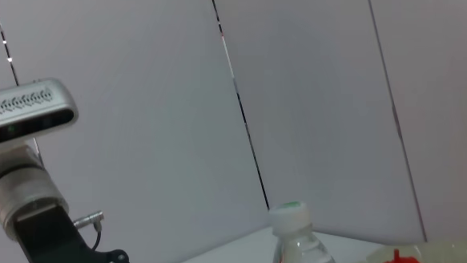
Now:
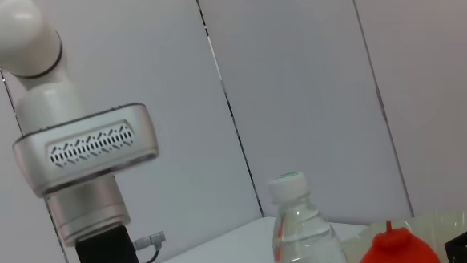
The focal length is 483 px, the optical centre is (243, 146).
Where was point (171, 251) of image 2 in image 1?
[177, 255]
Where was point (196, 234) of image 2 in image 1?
[203, 239]
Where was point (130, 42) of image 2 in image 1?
[143, 43]
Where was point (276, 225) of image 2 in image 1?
[276, 255]
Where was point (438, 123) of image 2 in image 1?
[455, 144]
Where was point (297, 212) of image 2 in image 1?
[298, 244]
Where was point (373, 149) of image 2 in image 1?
[386, 165]
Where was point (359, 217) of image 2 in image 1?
[369, 233]
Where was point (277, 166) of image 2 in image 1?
[288, 174]
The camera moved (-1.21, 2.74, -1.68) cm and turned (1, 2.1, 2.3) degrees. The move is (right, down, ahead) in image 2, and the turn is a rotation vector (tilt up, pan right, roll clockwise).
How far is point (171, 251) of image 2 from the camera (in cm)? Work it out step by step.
In image 1: (177, 255)
Lens distortion: small
With the camera's turn undone = (177, 255) rotated by (-1, -2.1, -2.3) degrees = (163, 267)
Disparity in y = 267 − 251 = 16 px
Pixels from centre = 267 − 146 = 121 px
Depth = (focal length × move down − pixels from centre × move ahead) / disparity = (483 × 2.74 − 121 × (-1.68)) / 16 = (1323.42 − (-203.28)) / 16 = 1526.7 / 16 = 95.4 cm
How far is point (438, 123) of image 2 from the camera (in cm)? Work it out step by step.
In image 1: (455, 144)
Lens distortion: small
With the camera's turn undone = (455, 144) rotated by (-1, -2.1, -2.3) degrees = (434, 144)
Disparity in y = 144 − 123 = 21 px
Pixels from centre = 144 − 146 = -2 px
Depth = (focal length × move down − pixels from centre × move ahead) / disparity = (483 × 2.74 − (-2) × (-1.68)) / 21 = (1323.42 − 3.36) / 21 = 1320.06 / 21 = 62.9 cm
